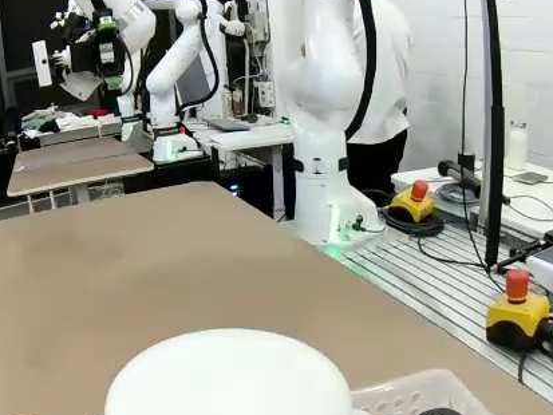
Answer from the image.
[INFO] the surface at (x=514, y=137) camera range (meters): 1.444
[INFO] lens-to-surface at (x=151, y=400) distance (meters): 0.089
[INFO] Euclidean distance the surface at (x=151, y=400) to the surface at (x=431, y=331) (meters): 0.417
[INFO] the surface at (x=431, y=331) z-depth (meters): 0.455
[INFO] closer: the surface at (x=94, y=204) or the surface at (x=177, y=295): surface at (x=177, y=295)
